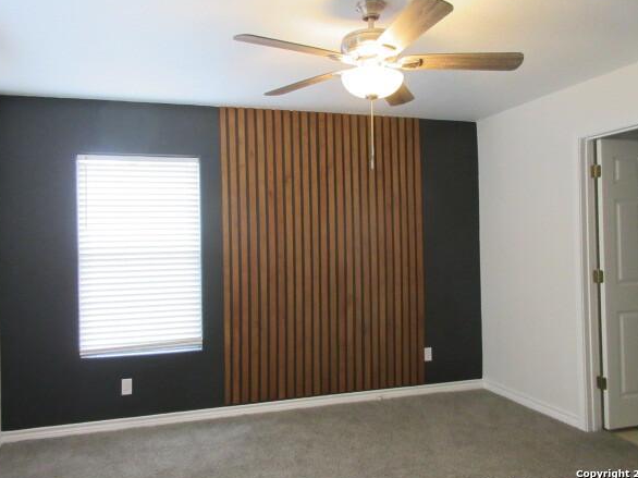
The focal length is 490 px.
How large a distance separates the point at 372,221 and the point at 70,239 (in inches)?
92.8

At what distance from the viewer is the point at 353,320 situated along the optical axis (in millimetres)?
4119

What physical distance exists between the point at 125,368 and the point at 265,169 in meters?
1.84

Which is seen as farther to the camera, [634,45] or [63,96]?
[63,96]

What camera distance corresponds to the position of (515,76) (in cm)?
322

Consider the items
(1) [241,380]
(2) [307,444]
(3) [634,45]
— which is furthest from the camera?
(1) [241,380]

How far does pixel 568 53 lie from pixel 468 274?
85.4 inches

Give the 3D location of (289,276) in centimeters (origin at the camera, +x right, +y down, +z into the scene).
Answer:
(-24, 30, 397)

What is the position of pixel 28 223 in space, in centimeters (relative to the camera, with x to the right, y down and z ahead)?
(-204, -11, 342)

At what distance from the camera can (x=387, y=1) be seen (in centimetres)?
210

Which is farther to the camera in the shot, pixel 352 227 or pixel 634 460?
pixel 352 227

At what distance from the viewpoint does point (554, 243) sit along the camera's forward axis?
3687 mm

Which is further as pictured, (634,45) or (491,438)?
(491,438)

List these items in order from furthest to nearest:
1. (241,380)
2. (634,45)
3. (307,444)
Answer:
1. (241,380)
2. (307,444)
3. (634,45)

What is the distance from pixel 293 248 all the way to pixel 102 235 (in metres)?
1.45

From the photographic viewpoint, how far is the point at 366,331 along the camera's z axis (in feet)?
13.6

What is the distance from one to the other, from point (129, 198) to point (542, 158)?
3166mm

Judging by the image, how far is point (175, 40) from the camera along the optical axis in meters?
2.50

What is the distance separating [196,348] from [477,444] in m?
2.12

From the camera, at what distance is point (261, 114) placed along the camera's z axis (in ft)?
12.8

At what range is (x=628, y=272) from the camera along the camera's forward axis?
3.47 m

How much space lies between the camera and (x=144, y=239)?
3.66m

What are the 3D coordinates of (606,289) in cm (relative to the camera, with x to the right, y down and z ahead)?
(200, 35, 342)
